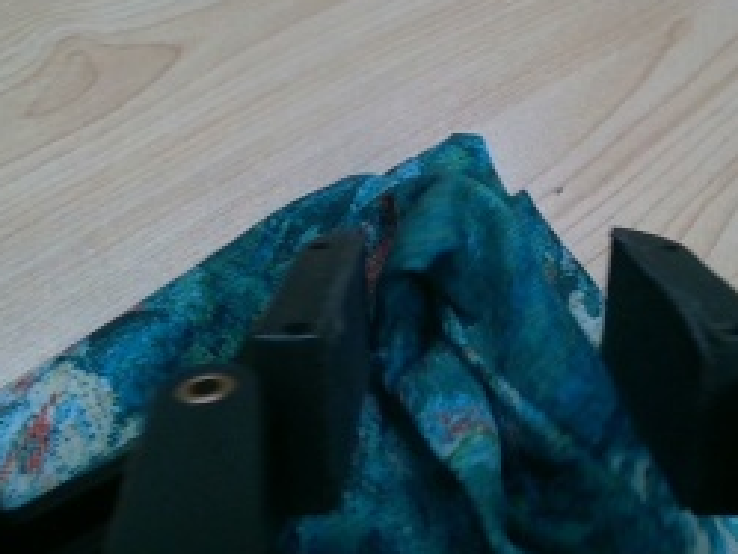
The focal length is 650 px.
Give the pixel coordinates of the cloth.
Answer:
(449, 223)

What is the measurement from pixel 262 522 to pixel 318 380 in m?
0.021

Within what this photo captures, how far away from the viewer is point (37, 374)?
4.09 inches

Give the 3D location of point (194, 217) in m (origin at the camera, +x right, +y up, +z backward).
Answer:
(-0.038, 0.013, -0.144)

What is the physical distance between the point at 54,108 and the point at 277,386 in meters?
0.115

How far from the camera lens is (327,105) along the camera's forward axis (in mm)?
160

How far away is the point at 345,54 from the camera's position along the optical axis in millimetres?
168

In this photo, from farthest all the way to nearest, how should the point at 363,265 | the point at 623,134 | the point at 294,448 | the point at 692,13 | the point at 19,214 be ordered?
1. the point at 692,13
2. the point at 623,134
3. the point at 19,214
4. the point at 363,265
5. the point at 294,448

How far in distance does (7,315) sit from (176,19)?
0.085 m

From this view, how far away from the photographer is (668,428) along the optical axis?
0.250 ft

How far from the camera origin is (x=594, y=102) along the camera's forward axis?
16.8 cm

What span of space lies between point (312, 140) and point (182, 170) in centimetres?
3.1

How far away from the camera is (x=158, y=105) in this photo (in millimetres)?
156

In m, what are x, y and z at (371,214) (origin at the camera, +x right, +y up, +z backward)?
(0.001, 0.010, -0.107)

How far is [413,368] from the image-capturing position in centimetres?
9.7

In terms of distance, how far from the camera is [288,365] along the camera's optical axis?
0.234 ft

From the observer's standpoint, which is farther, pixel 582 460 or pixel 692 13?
pixel 692 13

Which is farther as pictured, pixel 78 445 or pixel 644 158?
pixel 644 158
